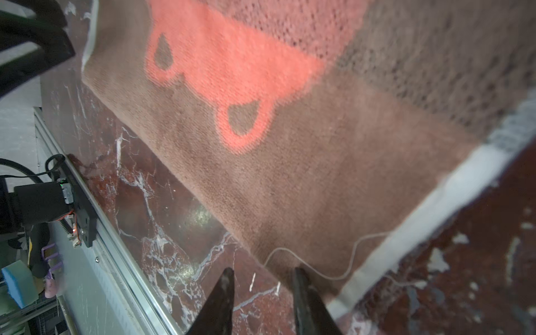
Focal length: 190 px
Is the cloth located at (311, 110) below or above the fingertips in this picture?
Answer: above
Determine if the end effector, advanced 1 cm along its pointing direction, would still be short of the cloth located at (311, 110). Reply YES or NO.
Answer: YES
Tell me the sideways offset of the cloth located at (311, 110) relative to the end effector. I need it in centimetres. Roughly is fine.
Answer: 2 cm right
